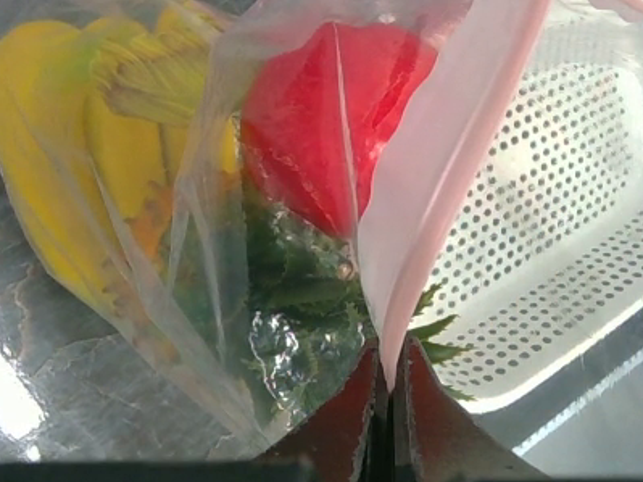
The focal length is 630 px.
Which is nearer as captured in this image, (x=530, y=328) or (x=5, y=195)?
(x=5, y=195)

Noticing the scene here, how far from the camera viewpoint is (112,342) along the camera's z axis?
1.223 feet

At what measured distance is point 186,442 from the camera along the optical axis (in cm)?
40.4

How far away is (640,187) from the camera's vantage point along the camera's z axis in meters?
0.55

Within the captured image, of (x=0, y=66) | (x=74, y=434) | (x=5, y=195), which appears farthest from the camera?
(x=74, y=434)

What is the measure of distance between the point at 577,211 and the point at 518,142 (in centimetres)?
9.7

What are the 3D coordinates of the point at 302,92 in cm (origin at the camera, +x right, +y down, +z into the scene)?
(-0.6, -4.7, 20.6)

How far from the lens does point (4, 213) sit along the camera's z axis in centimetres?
34.1

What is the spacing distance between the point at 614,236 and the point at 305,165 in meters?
0.42

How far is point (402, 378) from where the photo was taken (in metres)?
0.12

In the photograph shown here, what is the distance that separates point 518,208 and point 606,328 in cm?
11.7

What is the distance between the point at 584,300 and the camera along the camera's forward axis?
0.47 m

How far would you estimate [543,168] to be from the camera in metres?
0.50

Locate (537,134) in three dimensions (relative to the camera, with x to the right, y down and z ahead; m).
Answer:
(0.171, -0.084, 0.487)

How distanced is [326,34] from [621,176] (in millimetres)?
427

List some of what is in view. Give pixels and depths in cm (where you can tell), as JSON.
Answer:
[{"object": "pineapple", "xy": [286, 308]}, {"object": "pinkish-red zipper", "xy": [431, 187]}, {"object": "red apple", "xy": [326, 107], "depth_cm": 20.1}]

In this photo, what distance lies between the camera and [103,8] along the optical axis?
340 mm

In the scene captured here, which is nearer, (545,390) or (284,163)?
(284,163)
